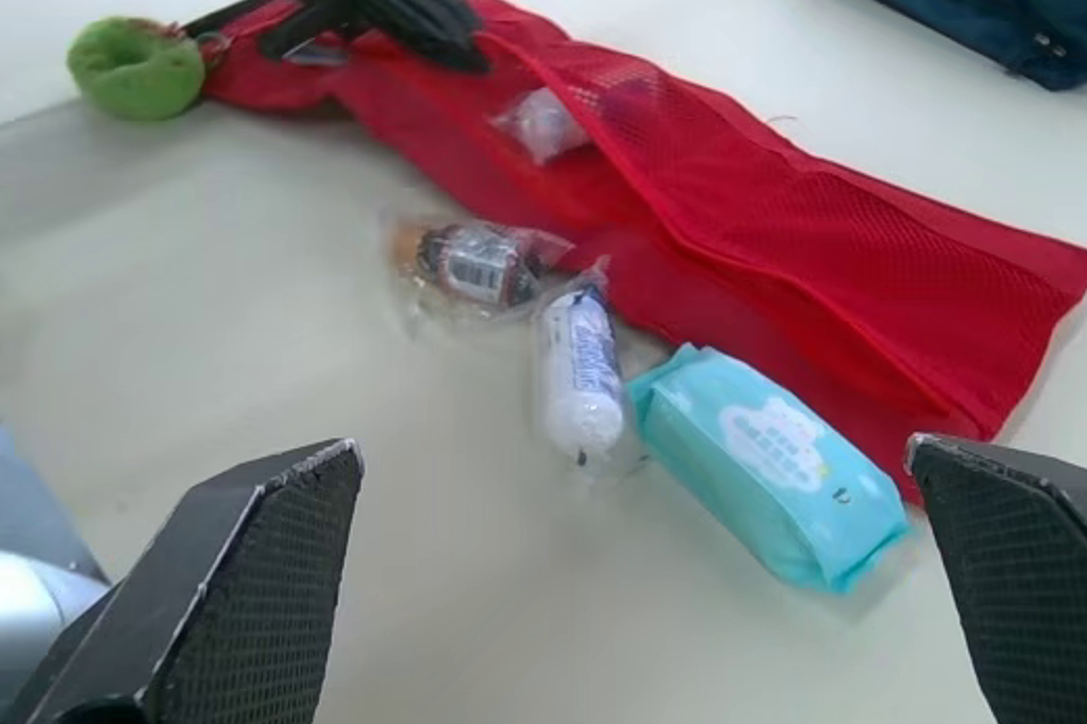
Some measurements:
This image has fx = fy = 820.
The real width of the blue-green pack @ x=768, y=468 is roughly five centimetres.
The depth of the blue-green pack @ x=768, y=468 is twenty-six centimetres.
The longest side of the blue-green pack @ x=768, y=468 is approximately ten centimetres.
